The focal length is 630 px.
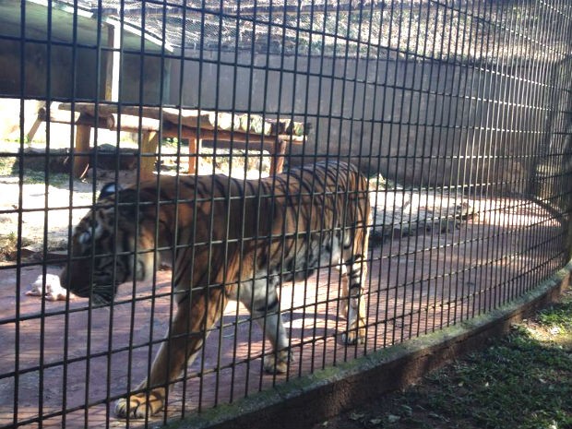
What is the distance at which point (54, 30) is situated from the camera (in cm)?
1315

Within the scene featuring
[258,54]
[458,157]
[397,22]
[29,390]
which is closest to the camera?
[29,390]

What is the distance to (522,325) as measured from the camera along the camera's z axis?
475cm

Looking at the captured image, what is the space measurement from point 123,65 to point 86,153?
332 millimetres

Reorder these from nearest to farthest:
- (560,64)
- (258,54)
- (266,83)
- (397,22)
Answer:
(266,83) → (560,64) → (397,22) → (258,54)

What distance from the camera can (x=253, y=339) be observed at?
4023 millimetres

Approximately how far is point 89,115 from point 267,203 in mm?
5312

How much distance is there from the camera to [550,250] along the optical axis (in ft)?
17.9

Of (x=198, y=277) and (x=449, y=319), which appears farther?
(x=449, y=319)

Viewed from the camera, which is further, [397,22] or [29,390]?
[397,22]

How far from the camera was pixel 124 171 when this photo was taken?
32.8 ft

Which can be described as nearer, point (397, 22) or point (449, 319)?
point (449, 319)

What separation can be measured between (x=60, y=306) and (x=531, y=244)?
3652 millimetres

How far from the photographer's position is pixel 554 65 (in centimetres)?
504

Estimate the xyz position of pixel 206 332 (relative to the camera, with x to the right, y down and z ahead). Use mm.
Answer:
(-347, 513, 2758)

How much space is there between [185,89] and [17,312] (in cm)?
1385

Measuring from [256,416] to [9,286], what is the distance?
2.95 metres

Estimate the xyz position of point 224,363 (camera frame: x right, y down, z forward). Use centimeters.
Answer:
(-34, 83, 353)

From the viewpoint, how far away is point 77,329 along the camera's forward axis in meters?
4.01

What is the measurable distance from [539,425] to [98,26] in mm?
2768

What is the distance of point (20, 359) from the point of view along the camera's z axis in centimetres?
346

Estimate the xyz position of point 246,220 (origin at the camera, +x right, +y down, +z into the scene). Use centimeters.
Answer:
(-19, 3, 315)

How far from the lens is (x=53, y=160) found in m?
9.79
